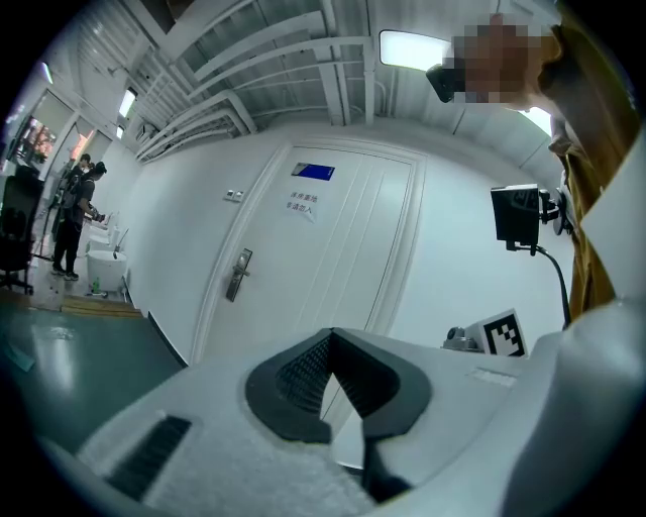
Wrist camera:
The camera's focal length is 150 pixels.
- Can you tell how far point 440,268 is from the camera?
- I'd estimate 63.6 cm.
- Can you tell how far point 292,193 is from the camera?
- I'd estimate 91.6 cm.
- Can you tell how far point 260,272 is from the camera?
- I'd estimate 83.9 cm.
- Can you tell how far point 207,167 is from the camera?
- I'd estimate 125.1 cm.
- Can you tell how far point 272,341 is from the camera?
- I'd estimate 73.1 cm.
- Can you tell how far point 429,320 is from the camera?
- I'd estimate 59.5 cm.
